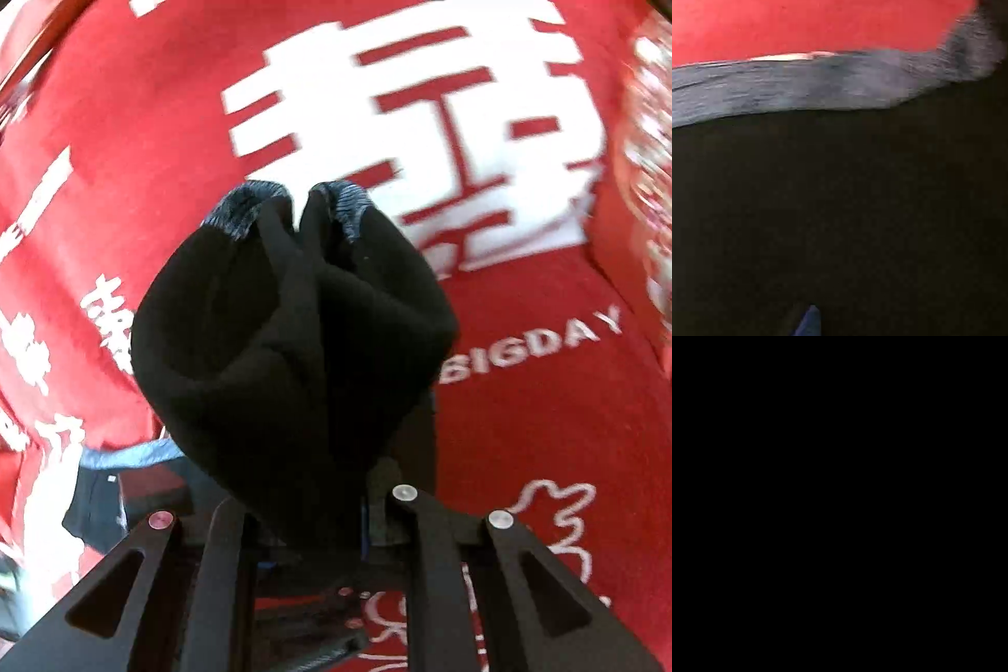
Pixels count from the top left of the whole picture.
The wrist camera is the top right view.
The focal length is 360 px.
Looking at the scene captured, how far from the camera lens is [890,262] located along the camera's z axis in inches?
5.53

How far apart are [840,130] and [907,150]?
3.4cm

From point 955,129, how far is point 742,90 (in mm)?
111

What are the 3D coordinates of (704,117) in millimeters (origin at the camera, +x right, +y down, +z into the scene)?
(-70, -27, 175)

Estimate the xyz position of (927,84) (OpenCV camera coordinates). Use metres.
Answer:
(0.045, -0.045, 0.185)

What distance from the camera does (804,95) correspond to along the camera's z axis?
18.4 centimetres

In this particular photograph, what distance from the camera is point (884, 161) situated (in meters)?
0.166

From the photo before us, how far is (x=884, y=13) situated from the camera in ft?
0.777

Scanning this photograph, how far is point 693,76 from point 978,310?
0.183 m

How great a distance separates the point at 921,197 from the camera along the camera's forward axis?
0.156 meters

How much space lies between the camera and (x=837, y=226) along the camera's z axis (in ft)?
0.485

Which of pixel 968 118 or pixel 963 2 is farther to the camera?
pixel 963 2

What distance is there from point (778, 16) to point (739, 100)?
7.4 cm

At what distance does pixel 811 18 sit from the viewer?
22.2 cm

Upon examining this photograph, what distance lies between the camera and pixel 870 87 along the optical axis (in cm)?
18.5

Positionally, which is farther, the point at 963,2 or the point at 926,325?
the point at 963,2

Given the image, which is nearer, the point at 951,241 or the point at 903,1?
the point at 951,241
